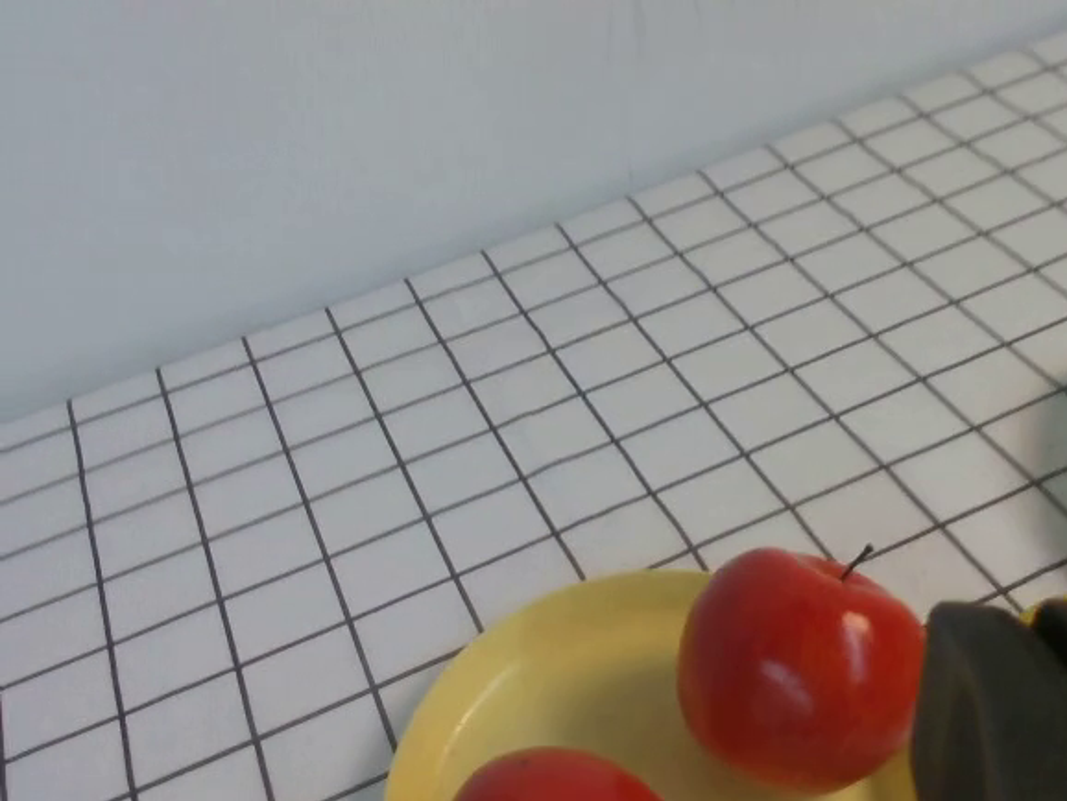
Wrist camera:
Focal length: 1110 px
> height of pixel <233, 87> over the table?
It's 14.0 cm up.
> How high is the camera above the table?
The camera is at 36.4 cm.
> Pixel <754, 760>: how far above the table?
Its height is 4.7 cm.
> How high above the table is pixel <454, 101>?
It's 9.6 cm up.
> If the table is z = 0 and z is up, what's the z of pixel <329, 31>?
Its height is 15.0 cm.
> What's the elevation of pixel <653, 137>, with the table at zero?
It's 3.3 cm up.
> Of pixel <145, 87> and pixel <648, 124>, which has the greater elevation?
Pixel <145, 87> is higher.
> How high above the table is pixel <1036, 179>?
It's 0.0 cm up.
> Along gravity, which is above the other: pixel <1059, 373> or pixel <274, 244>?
It's pixel <274, 244>.
